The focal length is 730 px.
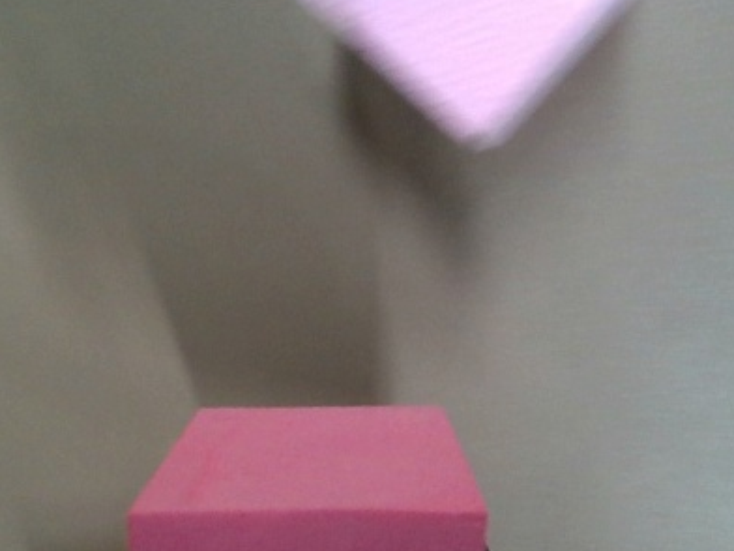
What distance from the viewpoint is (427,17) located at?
15.4 centimetres

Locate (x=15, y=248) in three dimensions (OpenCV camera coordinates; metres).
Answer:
(-0.123, -0.009, 0.254)

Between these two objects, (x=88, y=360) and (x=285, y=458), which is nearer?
(x=285, y=458)

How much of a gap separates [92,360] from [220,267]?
60 millimetres

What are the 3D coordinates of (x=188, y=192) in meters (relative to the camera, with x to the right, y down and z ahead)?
(-0.058, -0.027, 0.237)

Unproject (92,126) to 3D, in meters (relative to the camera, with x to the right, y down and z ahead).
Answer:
(-0.091, -0.049, 0.241)

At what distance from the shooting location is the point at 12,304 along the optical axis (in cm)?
25.7

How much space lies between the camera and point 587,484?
0.223 meters

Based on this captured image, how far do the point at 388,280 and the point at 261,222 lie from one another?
1.78 inches

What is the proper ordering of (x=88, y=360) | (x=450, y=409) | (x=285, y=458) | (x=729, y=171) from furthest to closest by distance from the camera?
(x=88, y=360) > (x=450, y=409) > (x=729, y=171) > (x=285, y=458)

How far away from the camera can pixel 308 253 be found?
23.2 cm

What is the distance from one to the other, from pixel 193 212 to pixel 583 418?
14.0 centimetres

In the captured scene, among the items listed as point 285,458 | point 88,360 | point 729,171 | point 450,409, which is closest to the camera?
point 285,458

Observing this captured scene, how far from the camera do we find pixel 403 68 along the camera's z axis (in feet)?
0.513

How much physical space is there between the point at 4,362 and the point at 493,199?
0.183m

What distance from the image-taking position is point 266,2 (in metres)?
0.224

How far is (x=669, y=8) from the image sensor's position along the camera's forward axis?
201 millimetres

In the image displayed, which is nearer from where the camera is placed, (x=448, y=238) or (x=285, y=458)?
(x=285, y=458)

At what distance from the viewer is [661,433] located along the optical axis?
217mm

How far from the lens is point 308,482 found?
0.126 metres

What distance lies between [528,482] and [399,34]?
144 millimetres

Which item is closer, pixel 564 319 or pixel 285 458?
pixel 285 458

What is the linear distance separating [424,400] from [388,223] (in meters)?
0.057
